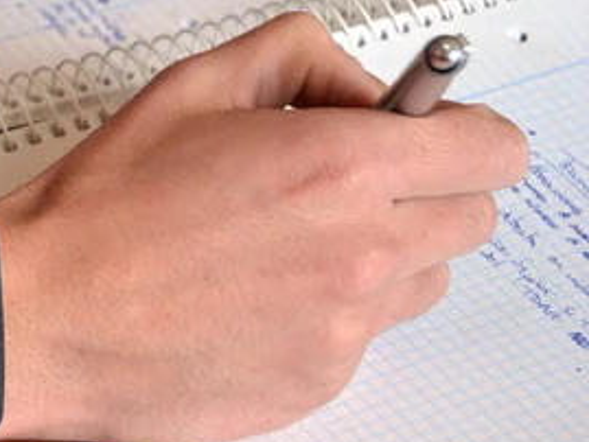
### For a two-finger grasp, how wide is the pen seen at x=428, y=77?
1.1 cm

